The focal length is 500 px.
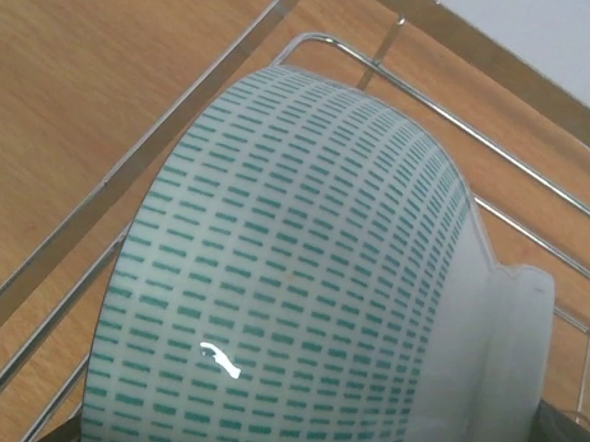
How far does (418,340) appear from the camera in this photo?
2.78 inches

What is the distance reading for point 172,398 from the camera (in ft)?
0.207

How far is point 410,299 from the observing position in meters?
0.071

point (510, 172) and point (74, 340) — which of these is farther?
point (510, 172)

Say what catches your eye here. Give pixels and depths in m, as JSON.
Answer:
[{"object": "patterned bowl", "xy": [292, 322], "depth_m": 0.064}]

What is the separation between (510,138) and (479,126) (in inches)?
0.92

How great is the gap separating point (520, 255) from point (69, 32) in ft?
0.908

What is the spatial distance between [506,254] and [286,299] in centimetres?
25.3

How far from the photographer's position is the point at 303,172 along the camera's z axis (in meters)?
0.072

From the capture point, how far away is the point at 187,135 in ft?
0.242

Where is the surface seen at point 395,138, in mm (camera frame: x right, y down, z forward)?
(17, -14, 84)

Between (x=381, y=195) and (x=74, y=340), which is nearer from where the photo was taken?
(x=381, y=195)

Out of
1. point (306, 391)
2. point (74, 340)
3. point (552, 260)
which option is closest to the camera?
point (306, 391)

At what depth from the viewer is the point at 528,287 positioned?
83 mm

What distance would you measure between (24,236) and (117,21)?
0.433 feet

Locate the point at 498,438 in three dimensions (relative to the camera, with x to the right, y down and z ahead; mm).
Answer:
(32, 34, 75)

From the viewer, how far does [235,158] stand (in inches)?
2.84

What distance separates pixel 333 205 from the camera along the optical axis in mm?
71
